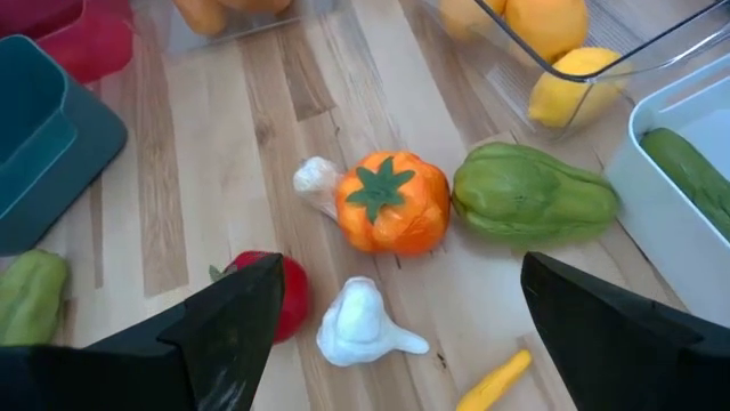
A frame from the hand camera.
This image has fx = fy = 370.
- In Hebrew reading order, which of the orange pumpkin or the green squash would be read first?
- The green squash.
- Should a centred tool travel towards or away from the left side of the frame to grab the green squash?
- Away from.
